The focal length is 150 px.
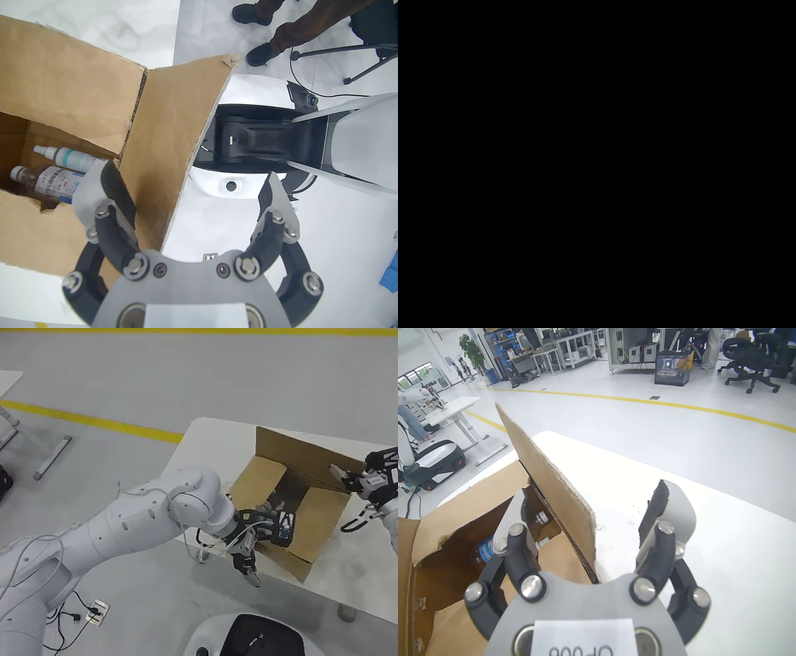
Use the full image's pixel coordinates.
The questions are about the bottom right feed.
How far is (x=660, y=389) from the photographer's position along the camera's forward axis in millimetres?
2074

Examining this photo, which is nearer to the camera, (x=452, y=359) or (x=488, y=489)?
(x=488, y=489)

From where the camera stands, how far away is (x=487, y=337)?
4204 mm

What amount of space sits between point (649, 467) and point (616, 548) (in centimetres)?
25.3

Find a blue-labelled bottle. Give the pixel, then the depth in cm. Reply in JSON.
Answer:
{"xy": [487, 548], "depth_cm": 31.3}

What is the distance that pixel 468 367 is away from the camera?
15.577 feet

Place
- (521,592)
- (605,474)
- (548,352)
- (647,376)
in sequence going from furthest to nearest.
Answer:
(548,352), (647,376), (605,474), (521,592)

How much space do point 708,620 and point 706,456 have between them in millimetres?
1297

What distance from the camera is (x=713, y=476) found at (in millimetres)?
1033

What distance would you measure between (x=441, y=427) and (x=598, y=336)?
4.738m

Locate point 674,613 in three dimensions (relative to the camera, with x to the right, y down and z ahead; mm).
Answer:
(38, 57, 63)

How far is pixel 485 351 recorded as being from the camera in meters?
4.411

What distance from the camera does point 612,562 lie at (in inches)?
12.00

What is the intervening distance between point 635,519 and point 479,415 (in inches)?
163.52

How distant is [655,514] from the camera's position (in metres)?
0.092

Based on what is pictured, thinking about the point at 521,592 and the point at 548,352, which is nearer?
the point at 521,592

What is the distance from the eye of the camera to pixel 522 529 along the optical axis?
0.085m

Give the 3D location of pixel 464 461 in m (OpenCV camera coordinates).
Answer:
(-1.635, -0.341, 1.880)
